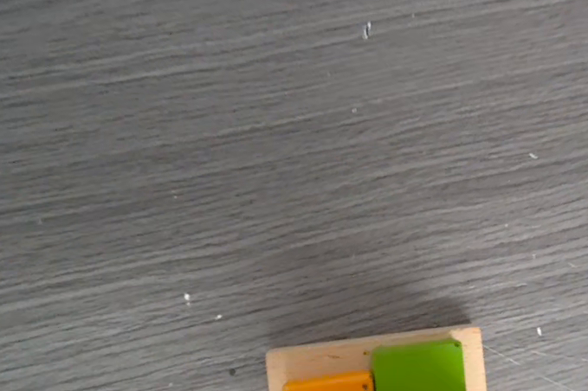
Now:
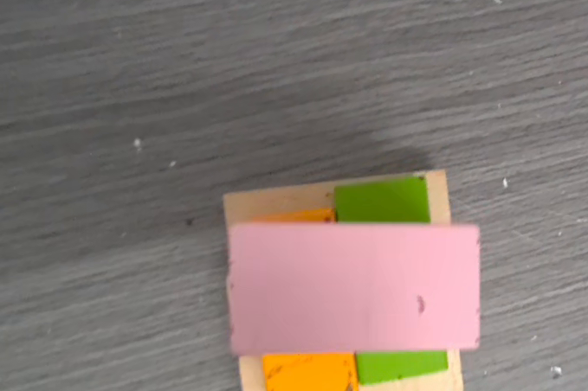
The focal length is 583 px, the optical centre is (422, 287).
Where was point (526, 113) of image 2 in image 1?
[560, 264]
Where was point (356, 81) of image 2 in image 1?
[395, 236]
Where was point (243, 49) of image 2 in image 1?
[289, 208]
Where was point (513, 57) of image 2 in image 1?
[548, 210]
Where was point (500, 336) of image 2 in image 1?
out of view
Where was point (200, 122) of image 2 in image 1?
[246, 277]
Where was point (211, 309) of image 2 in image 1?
out of view
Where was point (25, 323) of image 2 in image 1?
out of view
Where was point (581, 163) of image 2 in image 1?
out of view
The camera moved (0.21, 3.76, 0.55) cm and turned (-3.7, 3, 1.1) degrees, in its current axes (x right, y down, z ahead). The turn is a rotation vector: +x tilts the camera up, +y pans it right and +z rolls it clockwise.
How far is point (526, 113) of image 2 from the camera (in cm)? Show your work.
Same point in image 1: (560, 264)
Lens distortion: small, but non-square pixels can throw off triangulation
Depth ~ 21.9 cm
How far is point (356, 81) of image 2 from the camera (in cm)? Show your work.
Same point in image 1: (395, 236)
Lens distortion: small, but non-square pixels can throw off triangulation
Depth ~ 20.8 cm
